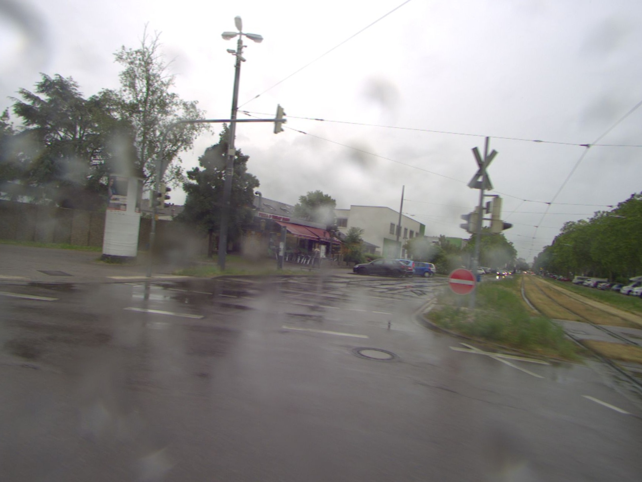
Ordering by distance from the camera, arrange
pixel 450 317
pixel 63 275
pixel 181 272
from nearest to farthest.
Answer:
pixel 450 317 < pixel 63 275 < pixel 181 272

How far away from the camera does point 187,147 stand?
2591 cm

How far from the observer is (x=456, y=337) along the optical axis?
8.51 m

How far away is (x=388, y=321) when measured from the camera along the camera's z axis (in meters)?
9.40

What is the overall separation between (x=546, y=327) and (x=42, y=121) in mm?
54346

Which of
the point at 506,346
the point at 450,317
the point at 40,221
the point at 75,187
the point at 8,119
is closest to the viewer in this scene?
the point at 506,346

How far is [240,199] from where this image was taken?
86.9 ft

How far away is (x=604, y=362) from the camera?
7.72 metres

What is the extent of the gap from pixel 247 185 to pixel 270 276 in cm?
1093

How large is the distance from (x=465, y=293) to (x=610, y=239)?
69452 mm

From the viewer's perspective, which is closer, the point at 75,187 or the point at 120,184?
the point at 120,184

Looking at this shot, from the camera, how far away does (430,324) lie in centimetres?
917

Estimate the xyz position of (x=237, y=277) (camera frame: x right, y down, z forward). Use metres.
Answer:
(-3.56, 1.49, 16.63)

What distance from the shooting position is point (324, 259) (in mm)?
39679

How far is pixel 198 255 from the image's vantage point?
28.2 m

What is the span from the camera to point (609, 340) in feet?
35.1

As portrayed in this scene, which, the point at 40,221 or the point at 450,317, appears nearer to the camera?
the point at 450,317

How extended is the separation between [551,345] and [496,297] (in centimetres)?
707

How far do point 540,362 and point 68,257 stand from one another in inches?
724

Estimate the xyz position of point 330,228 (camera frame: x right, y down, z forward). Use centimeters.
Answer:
(103, -133, 4403)

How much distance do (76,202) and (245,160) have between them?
24094 millimetres

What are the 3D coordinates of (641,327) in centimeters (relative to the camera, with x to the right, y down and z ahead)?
(1162, 302, 1501)

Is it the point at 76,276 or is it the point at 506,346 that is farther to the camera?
the point at 76,276
